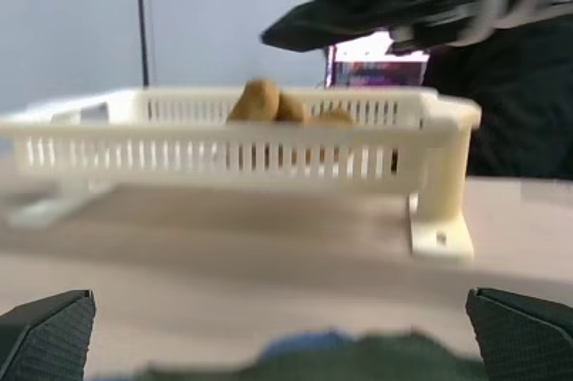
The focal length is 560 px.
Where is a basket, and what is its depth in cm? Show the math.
Pixel: (167, 137)
Edge pixels: (13, 141), (464, 175)
Apparent size = √((464 - 13)² + (175 - 141)²) = 452 px
Real size ≈ 35.3 cm
Depth = focal length · real size / apparent size = 560 · 35.3 / 452 = 43.7 cm
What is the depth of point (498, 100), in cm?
84.5
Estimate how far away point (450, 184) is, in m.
0.407
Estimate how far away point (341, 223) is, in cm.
43.2
